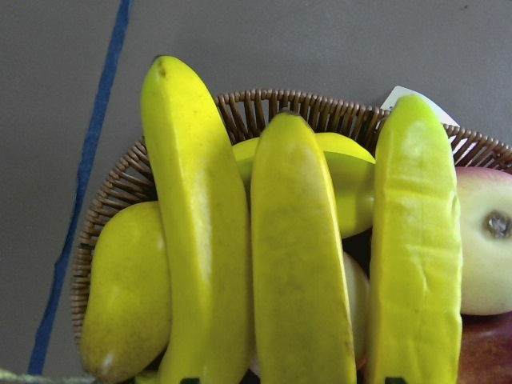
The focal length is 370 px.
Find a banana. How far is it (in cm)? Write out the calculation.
Pixel: (305, 342)
Edge pixels: (253, 253), (341, 246)
Size in pixels = sqrt((341 - 253)^2 + (253 - 246)^2) = 88 px
Real size: about 3.6 cm
Distance from the camera = focal length * real size / size in pixels = 370 * 3.6 / 88 = 15.1 cm
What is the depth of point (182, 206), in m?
0.160
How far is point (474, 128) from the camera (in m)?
0.263
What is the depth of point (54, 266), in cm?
25.8
